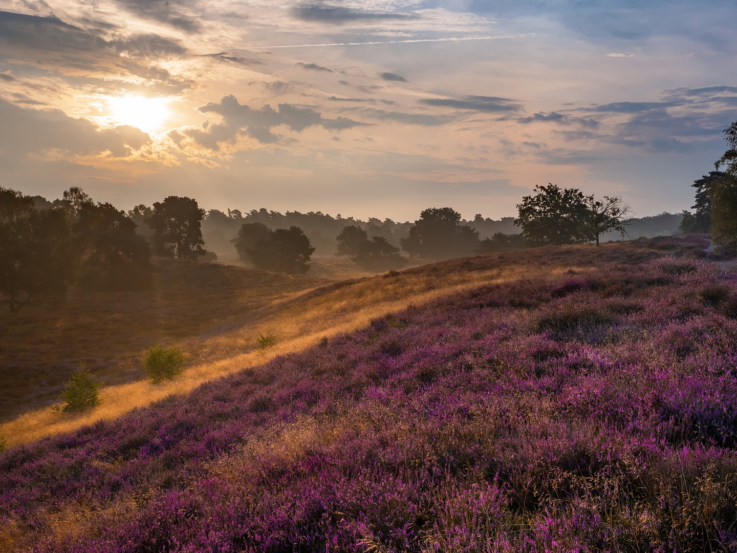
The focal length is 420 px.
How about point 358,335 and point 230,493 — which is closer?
point 230,493

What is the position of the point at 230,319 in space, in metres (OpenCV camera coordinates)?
(-13.46, 4.35, 43.94)

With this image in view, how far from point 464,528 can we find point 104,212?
3113 inches

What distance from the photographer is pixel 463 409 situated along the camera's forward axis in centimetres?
499

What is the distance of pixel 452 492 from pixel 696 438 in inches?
88.6

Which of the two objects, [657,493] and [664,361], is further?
[664,361]

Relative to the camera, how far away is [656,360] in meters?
5.15

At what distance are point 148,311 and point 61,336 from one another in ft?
32.0

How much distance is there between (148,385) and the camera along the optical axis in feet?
63.8

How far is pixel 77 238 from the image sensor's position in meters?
60.3

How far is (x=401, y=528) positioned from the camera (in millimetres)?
2890

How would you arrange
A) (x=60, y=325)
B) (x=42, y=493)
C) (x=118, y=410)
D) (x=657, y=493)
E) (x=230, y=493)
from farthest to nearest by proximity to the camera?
(x=60, y=325) > (x=118, y=410) > (x=42, y=493) > (x=230, y=493) > (x=657, y=493)

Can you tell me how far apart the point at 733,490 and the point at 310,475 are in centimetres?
327

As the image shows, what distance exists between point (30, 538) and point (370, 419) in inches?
158

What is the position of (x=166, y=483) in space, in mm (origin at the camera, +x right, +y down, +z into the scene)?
(-2559, 2673, 5789)

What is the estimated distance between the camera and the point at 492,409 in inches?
179

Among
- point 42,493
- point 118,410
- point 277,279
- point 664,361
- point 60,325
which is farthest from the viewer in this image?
point 277,279

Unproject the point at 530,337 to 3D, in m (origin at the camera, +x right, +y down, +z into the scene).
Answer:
(3.08, 1.15, 7.63)

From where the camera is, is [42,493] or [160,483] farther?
[42,493]

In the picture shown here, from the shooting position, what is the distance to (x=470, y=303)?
44.8ft

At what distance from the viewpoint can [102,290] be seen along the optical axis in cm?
6098

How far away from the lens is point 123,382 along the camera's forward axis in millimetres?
25095

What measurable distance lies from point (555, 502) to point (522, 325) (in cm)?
648
